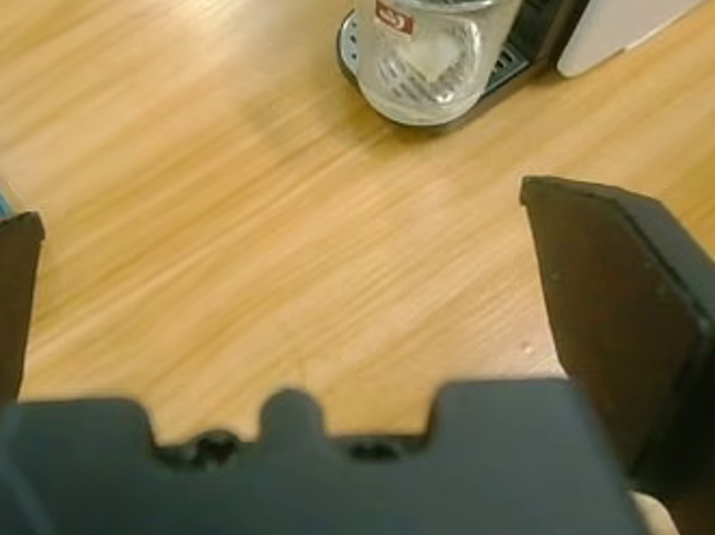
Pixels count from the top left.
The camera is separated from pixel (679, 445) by 8.8 centimetres.
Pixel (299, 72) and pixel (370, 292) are 13.5 centimetres apart.
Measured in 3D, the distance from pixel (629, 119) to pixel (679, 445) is 30.1 centimetres.
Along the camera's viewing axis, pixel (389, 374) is 30.0 centimetres out.
